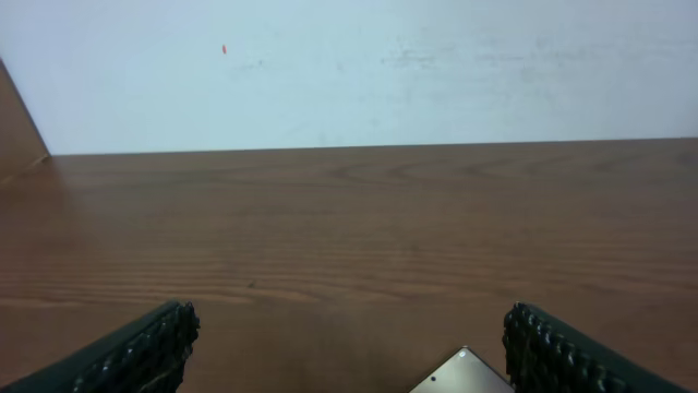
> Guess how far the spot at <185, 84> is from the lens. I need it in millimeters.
about 564 mm
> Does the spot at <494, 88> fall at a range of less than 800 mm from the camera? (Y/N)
Y
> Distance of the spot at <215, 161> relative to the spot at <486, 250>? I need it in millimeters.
about 442 mm
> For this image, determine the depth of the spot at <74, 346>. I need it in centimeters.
about 28.7 cm
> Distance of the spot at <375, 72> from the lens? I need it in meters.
about 0.553 m
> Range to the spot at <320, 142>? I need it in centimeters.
about 61.5 cm
